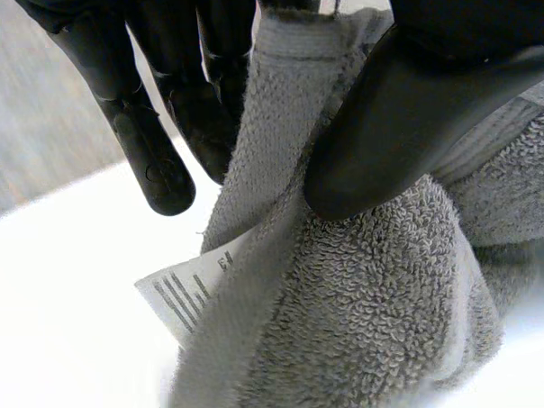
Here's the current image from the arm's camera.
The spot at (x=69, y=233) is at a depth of 47 cm.
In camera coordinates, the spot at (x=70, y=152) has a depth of 60 cm.
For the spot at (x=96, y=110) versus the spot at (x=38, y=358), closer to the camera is the spot at (x=38, y=358).
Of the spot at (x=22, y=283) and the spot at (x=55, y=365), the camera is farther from the spot at (x=22, y=283).
